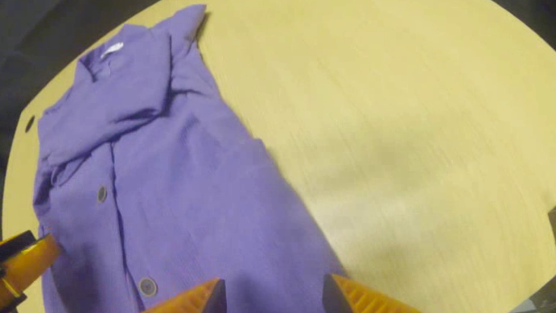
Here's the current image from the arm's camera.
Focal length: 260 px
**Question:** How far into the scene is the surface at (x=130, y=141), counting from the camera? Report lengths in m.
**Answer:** approximately 0.248 metres

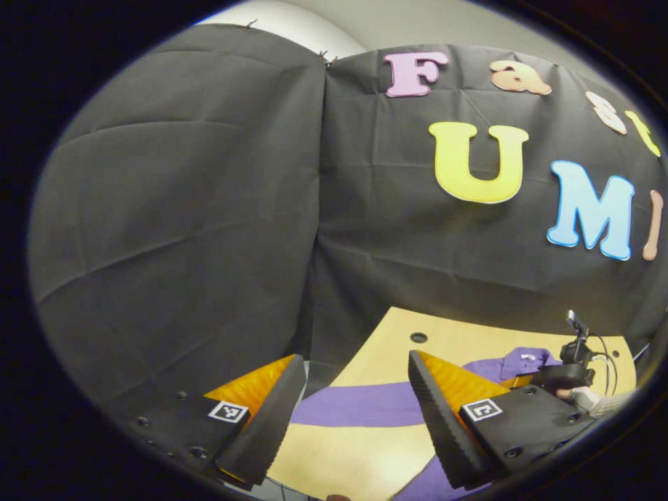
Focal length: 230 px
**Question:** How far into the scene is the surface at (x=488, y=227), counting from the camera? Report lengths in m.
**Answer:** approximately 0.625 metres

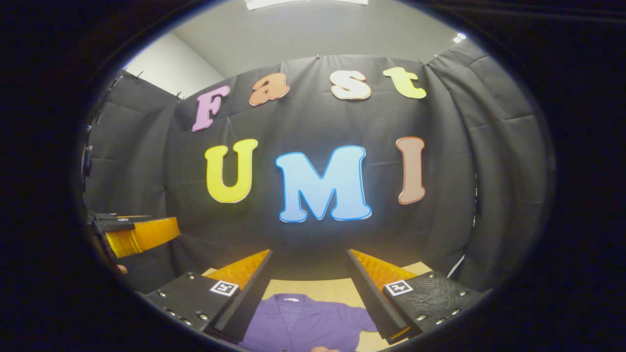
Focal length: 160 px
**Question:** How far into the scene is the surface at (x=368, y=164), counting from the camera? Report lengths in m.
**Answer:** approximately 0.586 metres

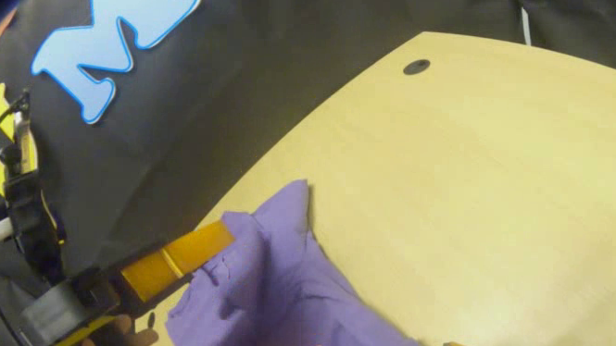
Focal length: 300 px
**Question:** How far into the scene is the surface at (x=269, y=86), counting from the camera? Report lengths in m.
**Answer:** approximately 0.600 metres

